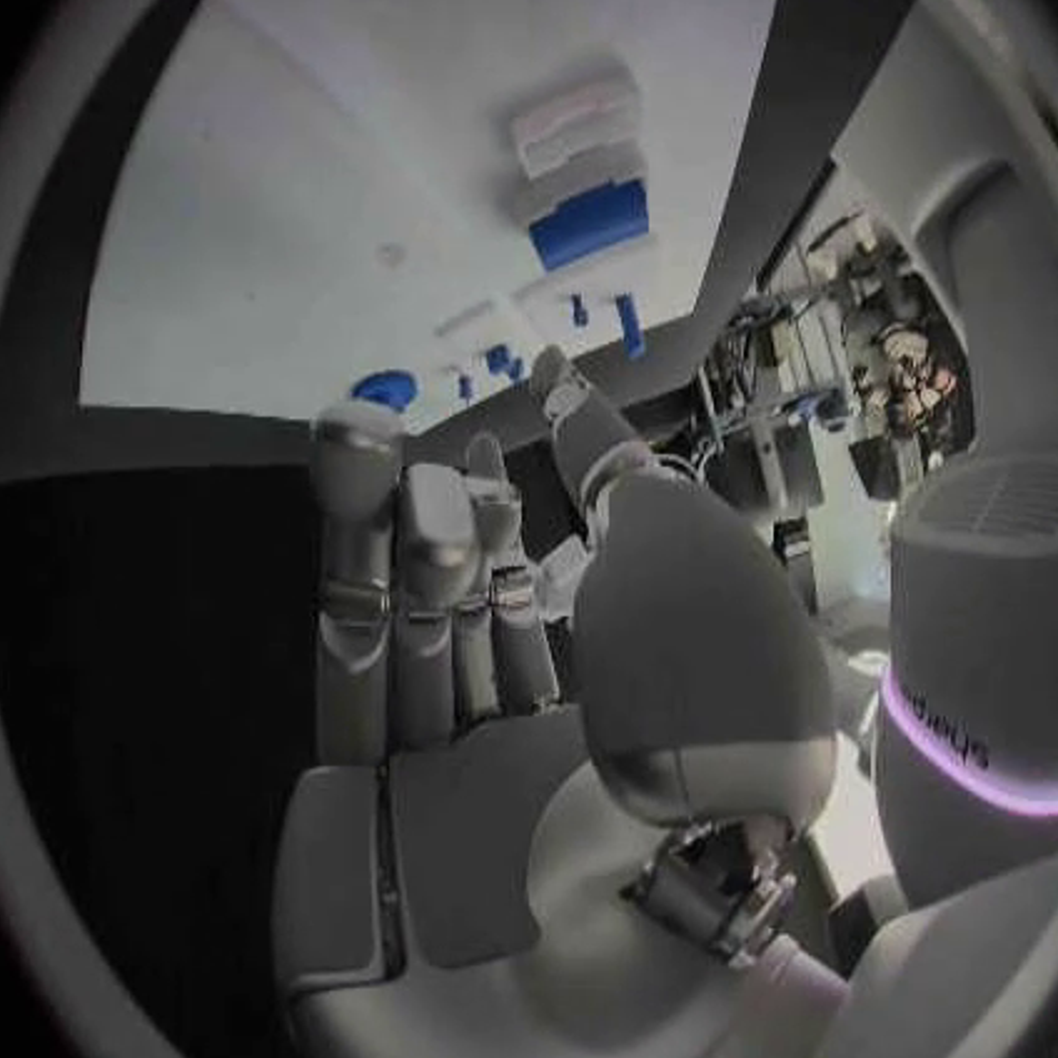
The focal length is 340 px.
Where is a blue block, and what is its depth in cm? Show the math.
Pixel: (607, 215)
Endpoints: (581, 196), (601, 247)
Size in the image = √((601 - 581)² + (247 - 196)²) = 55 px
Physical size ≈ 2.6 cm
Distance from the camera = focal length · physical size / size in the image = 340 · 2.6 / 55 = 16.1 cm
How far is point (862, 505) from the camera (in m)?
2.684
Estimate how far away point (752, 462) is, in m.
1.276
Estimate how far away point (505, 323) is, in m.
0.253
